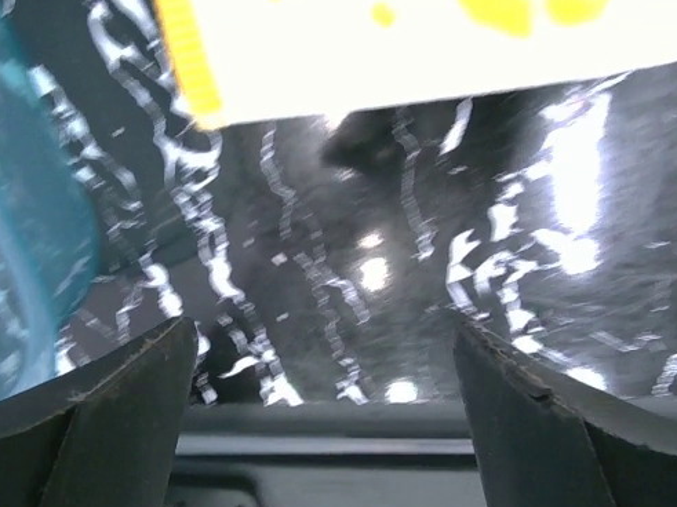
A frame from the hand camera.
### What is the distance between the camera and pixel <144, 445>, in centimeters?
around 10.9 cm

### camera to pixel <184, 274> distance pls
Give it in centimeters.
around 24.9 cm

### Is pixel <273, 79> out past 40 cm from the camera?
no

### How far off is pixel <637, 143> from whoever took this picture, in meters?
around 0.181 m

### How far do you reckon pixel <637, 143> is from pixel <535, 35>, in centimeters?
around 5.1 cm

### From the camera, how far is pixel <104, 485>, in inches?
around 3.6 in

